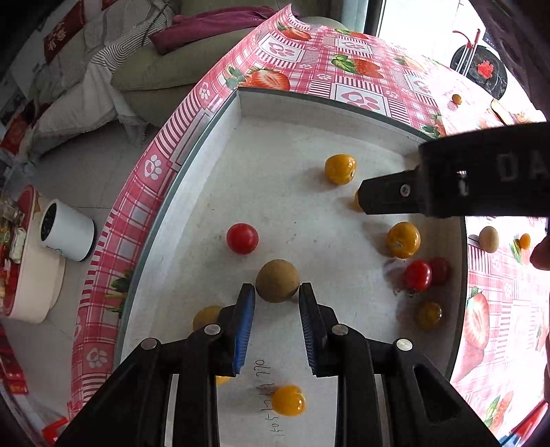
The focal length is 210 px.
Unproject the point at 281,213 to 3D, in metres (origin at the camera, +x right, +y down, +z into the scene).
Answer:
(0.003, -0.016, 0.151)

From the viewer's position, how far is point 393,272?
0.134m

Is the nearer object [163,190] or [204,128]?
[163,190]

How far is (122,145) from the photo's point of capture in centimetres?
96.3

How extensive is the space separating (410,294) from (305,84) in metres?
0.256

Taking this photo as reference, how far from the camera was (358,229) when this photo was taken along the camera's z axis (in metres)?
0.146

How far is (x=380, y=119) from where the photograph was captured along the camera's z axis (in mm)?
150

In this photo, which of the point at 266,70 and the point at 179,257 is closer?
the point at 179,257

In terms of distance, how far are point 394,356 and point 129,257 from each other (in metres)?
0.165

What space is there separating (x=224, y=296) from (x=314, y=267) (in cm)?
6.1

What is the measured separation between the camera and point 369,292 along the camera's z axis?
130 millimetres

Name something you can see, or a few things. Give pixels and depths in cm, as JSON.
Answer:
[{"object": "yellow fruit", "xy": [288, 401], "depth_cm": 9.5}, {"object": "small brown fruit", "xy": [277, 280], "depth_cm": 11.4}]

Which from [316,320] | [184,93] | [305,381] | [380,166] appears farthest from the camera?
[184,93]

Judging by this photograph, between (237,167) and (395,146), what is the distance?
14.9cm

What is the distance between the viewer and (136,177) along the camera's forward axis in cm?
11.9

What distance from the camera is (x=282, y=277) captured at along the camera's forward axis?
11.4 centimetres

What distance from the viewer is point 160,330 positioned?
124mm

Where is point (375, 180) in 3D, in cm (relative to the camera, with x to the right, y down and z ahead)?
(5.3, -3.0, 10.3)
